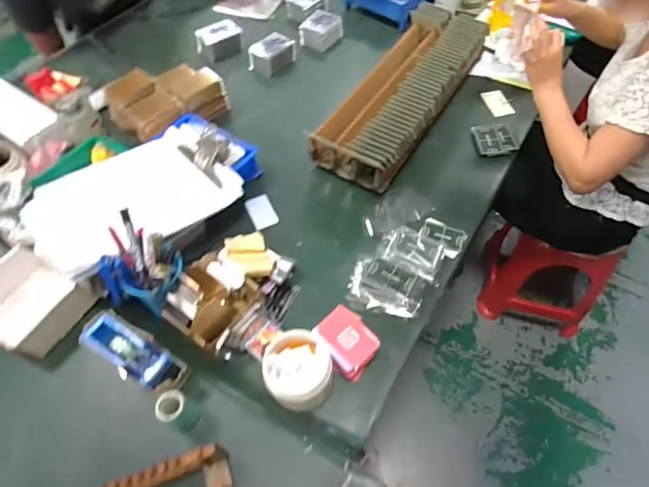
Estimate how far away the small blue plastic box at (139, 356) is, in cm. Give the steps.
Edges: (89, 321), (175, 387)
Actual span: about 15.5 cm
Span in the image = sqrt((175 - 89)^2 + (387 - 321)^2) = 108 px
Focal length: about 410 px
Distance = focal length * actual span / span in the image = 410 * 15.5 / 108 = 58.8 cm
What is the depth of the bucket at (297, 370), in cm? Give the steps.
Edges: (297, 329), (297, 412)
Actual span: about 12.2 cm
Span in the image = 412 - 329 = 83 px
Distance = focal length * actual span / span in the image = 410 * 12.2 / 83 = 60.3 cm
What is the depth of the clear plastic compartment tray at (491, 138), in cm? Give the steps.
Edges: (472, 141), (516, 141)
Actual span: about 10.2 cm
Span in the image = 516 - 472 = 44 px
Distance = focal length * actual span / span in the image = 410 * 10.2 / 44 = 95.0 cm
